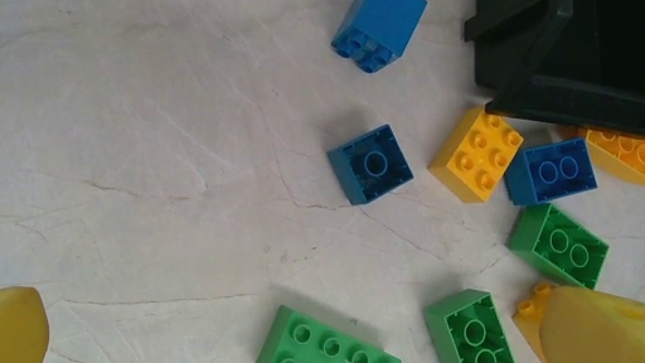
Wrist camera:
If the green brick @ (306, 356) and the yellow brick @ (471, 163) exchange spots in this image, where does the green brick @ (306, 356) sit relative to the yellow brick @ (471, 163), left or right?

Right

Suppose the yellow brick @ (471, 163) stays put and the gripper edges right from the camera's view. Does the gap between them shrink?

Yes

